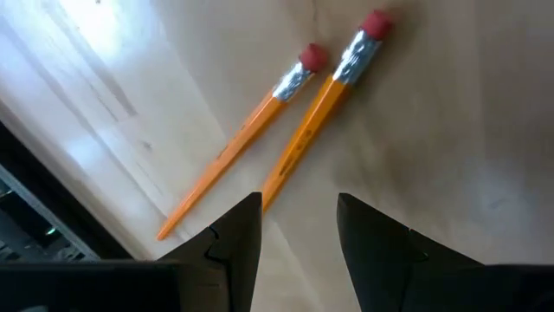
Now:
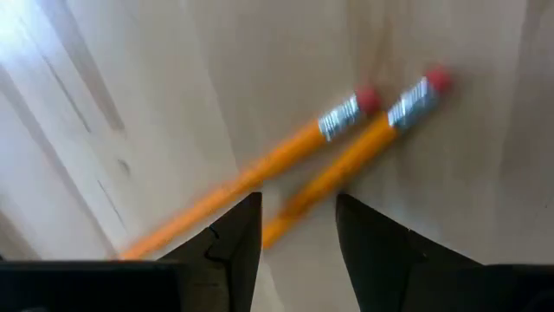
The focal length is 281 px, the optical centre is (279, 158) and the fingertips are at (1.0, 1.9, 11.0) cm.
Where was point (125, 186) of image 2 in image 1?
[154, 163]
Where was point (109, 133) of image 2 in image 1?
[129, 120]
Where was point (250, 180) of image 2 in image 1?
[236, 153]
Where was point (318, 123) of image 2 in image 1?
[276, 89]
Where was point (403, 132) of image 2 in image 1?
[352, 84]
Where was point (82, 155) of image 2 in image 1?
[120, 141]
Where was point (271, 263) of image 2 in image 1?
[279, 220]
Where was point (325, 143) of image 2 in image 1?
[286, 106]
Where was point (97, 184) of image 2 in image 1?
[136, 165]
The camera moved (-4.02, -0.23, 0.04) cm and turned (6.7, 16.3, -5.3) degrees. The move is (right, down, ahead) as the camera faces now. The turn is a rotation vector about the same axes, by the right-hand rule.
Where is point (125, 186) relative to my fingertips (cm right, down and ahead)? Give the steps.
Match in image 1: (154, 163)
Lens distortion: small
Corrected for the turn = (154, 163) rotated by (-6.7, -16.3, 5.3) degrees = (38, 182)
Shift in x = 38 - 125 = -87 px
Pixels from centre = 38 - 279 = -241 px
Depth = (focal length * move right - pixels from centre * move ahead) / shift = (281 * (-4.02) - (-241) * 0.04) / (-87) = (-1129.62 - (-9.64)) / (-87) = -1119.98 / (-87) = 12.9 cm
Right of the camera = (x - centre x) * depth / focal length = (125 - 279) * 12.9 / 281 = -7.1 cm
Down from the camera = (y - centre y) * depth / focal length = (186 - 158) * 12.9 / 281 = 1.3 cm
From the fingertips = (right, down, depth) - fingertips = (-7.1, 1.3, 12.9) - (1.0, 1.9, 11.0) = (-8.1, -0.6, 1.9) cm
Between the fingers? no
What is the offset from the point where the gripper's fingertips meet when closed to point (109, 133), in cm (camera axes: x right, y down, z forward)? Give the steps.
Match in image 1: (129, 120)
Lens distortion: small
Corrected for the turn = (129, 120) rotated by (-6.7, -16.3, 5.3) degrees = (11, 128)
Shift in x = 11 - 109 = -98 px
Pixels from centre = 11 - 279 = -268 px
Depth = (focal length * move right - pixels from centre * move ahead) / shift = (281 * (-4.02) - (-268) * 0.04) / (-98) = (-1129.62 - (-10.72)) / (-98) = -1118.9 / (-98) = 11.4 cm
Right of the camera = (x - centre x) * depth / focal length = (109 - 279) * 11.4 / 281 = -6.9 cm
Down from the camera = (y - centre y) * depth / focal length = (133 - 158) * 11.4 / 281 = -1.0 cm
From the fingertips = (right, down, depth) - fingertips = (-6.9, -1.0, 11.4) - (1.0, 1.9, 11.0) = (-7.9, -2.9, 0.4) cm
Between the fingers? no
